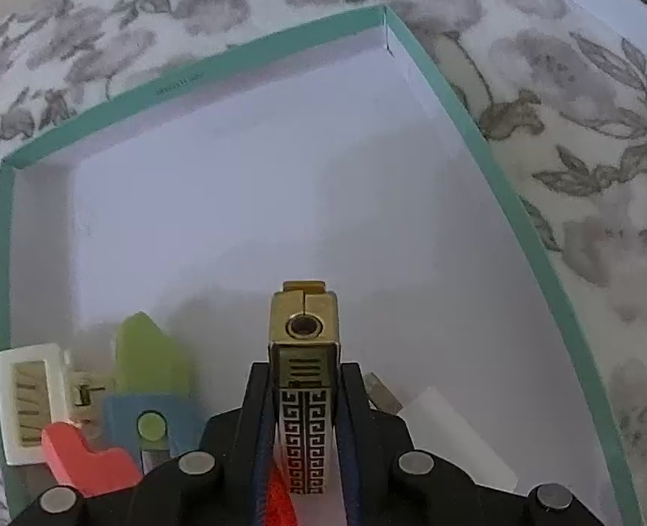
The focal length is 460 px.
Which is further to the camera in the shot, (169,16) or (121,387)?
(169,16)

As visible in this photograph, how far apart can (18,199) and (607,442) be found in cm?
30.2

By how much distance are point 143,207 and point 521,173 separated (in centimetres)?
18.4

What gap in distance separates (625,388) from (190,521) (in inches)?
6.81

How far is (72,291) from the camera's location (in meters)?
0.202

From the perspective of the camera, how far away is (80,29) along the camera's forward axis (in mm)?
292

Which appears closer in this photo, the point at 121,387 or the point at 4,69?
the point at 121,387

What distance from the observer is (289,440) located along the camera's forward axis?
4.73 inches

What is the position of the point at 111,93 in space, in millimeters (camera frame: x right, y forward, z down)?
(-131, 247, -106)

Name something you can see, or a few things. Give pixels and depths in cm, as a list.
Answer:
- cream clip (32, 401): 15.7 cm

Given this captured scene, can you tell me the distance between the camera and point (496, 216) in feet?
0.583

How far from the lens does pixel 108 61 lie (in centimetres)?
26.6

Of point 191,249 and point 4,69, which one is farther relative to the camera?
point 4,69

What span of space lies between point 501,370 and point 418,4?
0.717 feet

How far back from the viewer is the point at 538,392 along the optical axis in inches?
6.21

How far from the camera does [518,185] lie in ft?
0.638

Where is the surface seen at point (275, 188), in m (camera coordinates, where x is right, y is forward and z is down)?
(-0.022, 0.207, -0.034)

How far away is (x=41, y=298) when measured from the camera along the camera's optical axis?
20.3 centimetres
